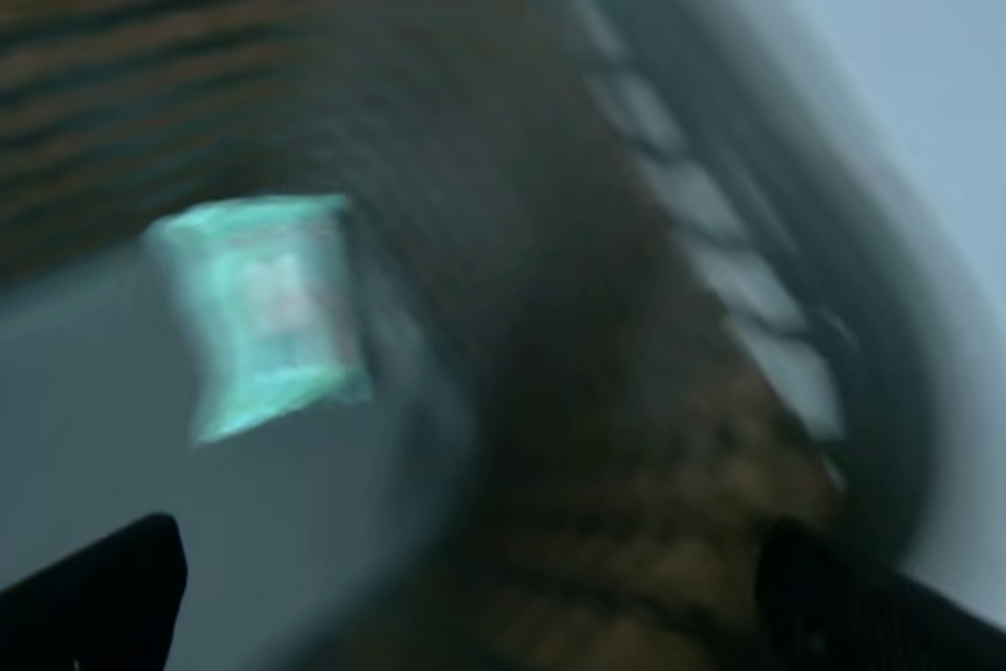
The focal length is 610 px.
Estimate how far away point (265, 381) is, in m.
0.324
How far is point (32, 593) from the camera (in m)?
0.070
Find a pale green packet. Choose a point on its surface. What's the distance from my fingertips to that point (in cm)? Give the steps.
Where the fingertips would meet: at (462, 550), depth ≈ 9.5 cm
Pale green packet: at (250, 250), depth ≈ 33.4 cm
Forward = object depth - fingertip depth = 33.4 - 9.5 = 23.9 cm
Right of the fingertips ≈ -12.0 cm
Down from the fingertips ≈ -8.1 cm
Straight-line distance = √(forward² + right² + down²) = √(23.9² + (-12.0)² + (-8.1)²) = 27.9 cm
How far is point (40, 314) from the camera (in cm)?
30.7
